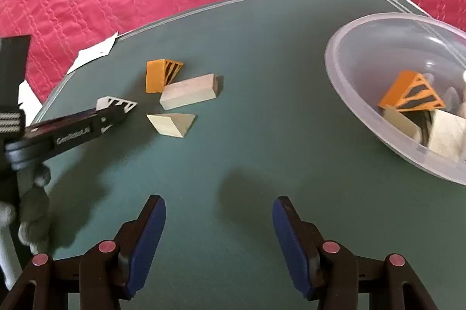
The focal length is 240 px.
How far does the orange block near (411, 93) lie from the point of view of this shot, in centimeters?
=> It's 13.2 cm away.
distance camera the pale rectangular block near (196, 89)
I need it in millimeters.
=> That's 238 mm.
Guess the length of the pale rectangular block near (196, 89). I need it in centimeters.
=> It measures roughly 6.3 cm.
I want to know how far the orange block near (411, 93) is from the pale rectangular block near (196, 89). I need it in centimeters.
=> Roughly 19.7 cm.
